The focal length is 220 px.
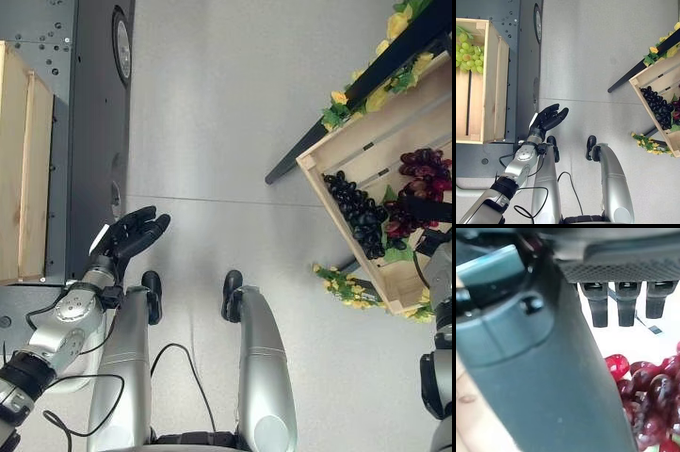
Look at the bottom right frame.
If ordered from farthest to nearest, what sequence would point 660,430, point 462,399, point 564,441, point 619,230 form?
1. point 462,399
2. point 660,430
3. point 564,441
4. point 619,230

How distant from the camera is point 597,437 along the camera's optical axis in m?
0.071

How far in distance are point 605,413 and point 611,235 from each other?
0.166 ft

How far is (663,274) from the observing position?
0.076m

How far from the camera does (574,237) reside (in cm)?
5.2

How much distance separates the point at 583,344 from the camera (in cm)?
6.1

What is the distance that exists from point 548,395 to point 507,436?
24.5cm

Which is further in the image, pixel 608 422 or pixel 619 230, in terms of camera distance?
pixel 608 422

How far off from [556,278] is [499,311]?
0.053ft

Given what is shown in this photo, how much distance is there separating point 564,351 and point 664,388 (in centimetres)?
9.9

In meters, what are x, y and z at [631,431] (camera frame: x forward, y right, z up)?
(0.090, 0.026, -0.038)

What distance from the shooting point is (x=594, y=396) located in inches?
2.57

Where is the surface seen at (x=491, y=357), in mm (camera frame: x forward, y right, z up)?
(53, -17, -4)

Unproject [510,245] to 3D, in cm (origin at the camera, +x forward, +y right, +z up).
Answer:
(5.1, -1.2, 2.0)

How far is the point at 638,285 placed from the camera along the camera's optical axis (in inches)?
4.95

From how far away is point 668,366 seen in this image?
0.145 meters

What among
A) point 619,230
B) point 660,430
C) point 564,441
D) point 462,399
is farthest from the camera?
point 462,399

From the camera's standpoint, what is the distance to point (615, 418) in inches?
2.88

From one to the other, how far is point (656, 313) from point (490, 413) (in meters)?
0.241

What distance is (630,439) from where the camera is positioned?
3.34 inches

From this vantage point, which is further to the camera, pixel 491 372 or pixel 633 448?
pixel 633 448

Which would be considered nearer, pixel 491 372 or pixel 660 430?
pixel 491 372
